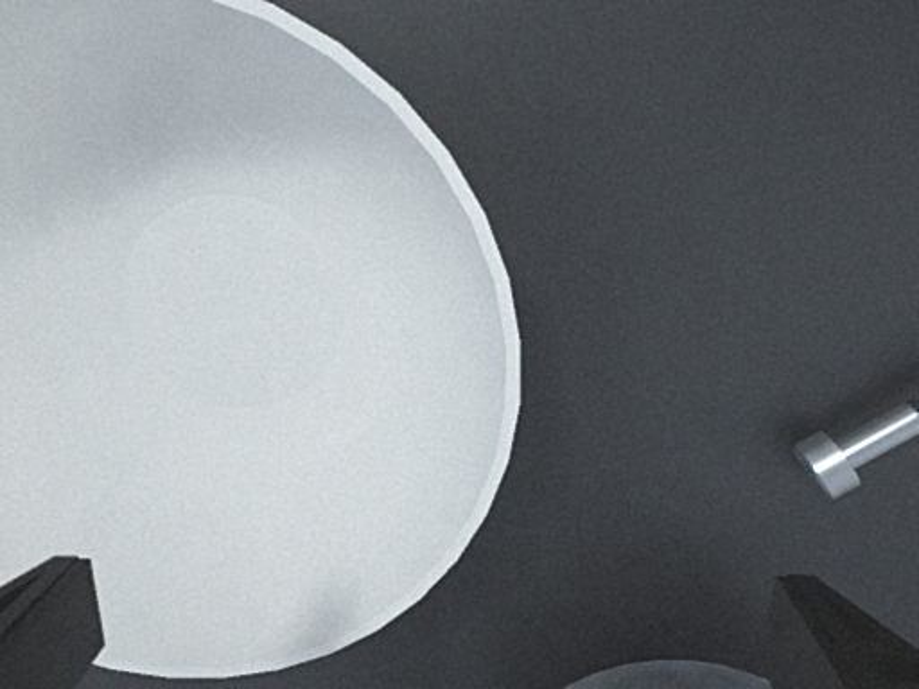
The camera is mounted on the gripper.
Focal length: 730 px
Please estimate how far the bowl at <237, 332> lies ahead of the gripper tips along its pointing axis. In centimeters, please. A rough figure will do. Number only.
12
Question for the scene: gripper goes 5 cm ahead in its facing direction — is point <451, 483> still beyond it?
Yes.
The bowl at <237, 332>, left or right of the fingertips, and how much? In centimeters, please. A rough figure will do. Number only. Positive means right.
-7
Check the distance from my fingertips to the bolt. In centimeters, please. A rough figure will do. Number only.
17
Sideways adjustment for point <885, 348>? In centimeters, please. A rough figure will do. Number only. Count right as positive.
13
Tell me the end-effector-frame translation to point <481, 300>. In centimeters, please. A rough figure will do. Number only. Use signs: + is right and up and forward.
1, 2, 8
